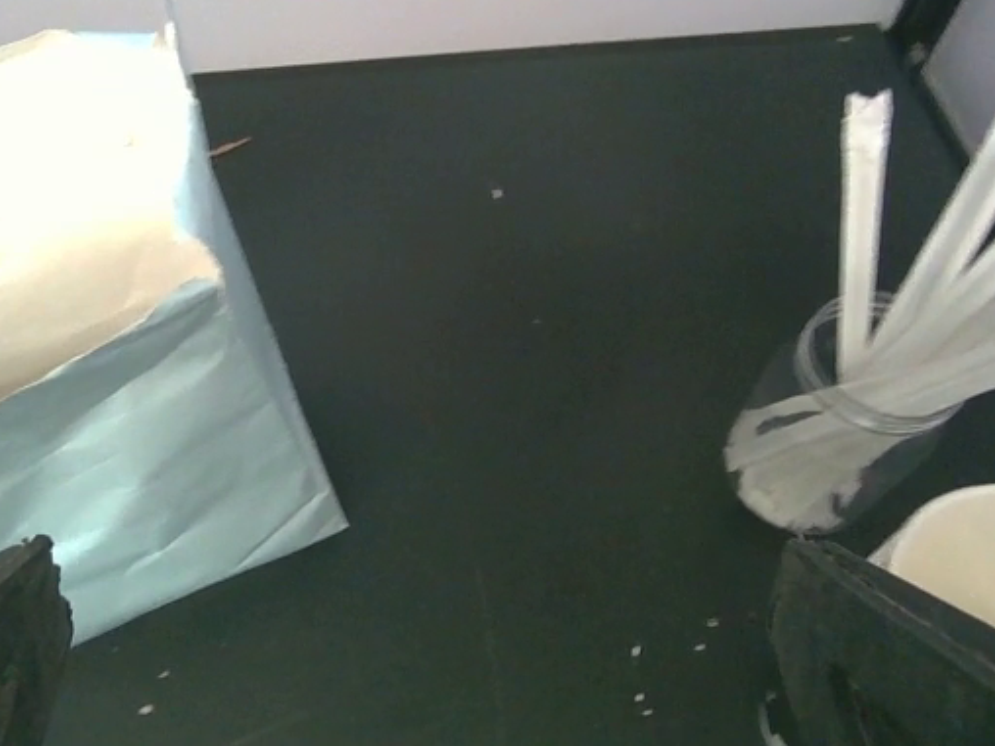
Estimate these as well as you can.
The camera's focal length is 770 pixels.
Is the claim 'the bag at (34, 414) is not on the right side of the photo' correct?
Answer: yes
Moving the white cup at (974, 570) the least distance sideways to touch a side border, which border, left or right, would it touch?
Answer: right
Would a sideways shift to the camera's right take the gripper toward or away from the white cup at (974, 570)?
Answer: toward
